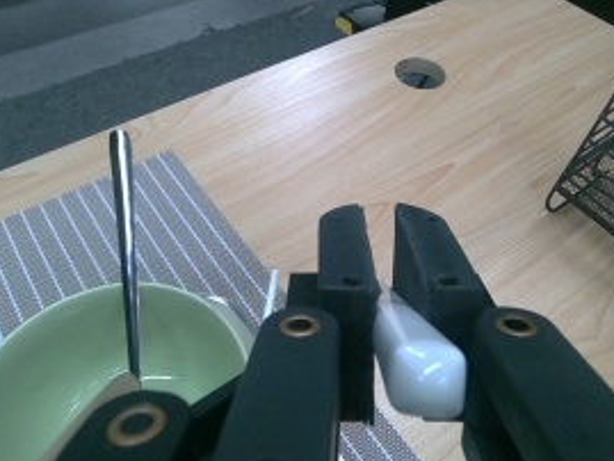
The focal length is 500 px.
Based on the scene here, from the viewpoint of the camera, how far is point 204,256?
0.335 m

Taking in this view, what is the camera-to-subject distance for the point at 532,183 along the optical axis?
38.4cm

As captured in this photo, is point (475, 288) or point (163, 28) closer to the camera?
point (475, 288)

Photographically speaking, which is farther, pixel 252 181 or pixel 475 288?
pixel 252 181

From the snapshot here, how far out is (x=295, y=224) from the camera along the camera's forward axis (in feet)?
1.158

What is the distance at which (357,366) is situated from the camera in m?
0.080

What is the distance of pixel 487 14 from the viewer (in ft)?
1.758

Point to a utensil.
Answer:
(421, 361)

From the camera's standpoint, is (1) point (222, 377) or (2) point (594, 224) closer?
(1) point (222, 377)

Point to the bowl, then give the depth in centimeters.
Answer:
[58, 366], 24.3 centimeters

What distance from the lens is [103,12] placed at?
62.33 inches

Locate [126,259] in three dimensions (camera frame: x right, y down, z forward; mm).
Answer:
(-85, 13, 240)

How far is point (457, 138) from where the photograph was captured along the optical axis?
0.413 meters

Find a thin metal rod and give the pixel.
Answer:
[124, 243]

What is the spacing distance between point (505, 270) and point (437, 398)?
28.9cm

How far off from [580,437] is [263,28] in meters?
1.664

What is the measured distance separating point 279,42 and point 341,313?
5.142 feet

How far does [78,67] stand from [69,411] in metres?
1.390

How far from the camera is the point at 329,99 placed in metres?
0.438

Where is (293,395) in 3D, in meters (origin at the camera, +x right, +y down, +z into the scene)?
(-0.002, 0.020, 0.059)
